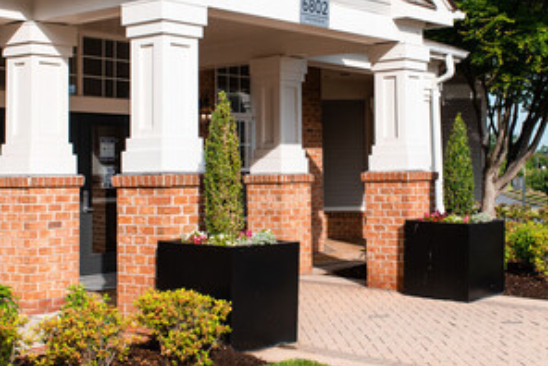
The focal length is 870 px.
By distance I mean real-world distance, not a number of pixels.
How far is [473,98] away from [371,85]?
288 centimetres

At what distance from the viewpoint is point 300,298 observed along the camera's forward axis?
1070 centimetres

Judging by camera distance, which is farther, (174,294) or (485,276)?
(485,276)

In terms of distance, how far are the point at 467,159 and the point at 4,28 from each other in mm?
5890

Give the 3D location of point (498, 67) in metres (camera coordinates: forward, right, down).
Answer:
(16.55, 4.37, -2.25)

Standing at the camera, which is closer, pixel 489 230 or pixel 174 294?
pixel 174 294

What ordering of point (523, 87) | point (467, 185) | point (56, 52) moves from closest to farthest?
point (56, 52), point (467, 185), point (523, 87)

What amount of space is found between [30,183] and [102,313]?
3171 mm

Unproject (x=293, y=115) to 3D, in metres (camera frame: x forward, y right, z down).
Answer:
(12.78, 0.29, -1.00)

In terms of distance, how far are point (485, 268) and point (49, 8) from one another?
5846mm

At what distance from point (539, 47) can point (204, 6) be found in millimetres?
8877

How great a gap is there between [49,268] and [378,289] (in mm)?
4217

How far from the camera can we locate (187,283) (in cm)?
770

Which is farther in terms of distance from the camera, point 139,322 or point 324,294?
point 324,294

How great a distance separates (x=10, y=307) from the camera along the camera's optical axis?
6.10m

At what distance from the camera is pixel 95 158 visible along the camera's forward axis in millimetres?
12370

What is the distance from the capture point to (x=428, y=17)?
37.1 feet

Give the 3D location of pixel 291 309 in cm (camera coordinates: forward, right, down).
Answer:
(795, 16, 114)

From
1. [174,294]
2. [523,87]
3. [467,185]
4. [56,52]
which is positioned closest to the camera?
[174,294]

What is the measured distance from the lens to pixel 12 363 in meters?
6.03

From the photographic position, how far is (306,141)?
15.7 m

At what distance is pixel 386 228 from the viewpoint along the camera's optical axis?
36.6 feet

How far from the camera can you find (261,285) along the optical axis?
25.1 feet
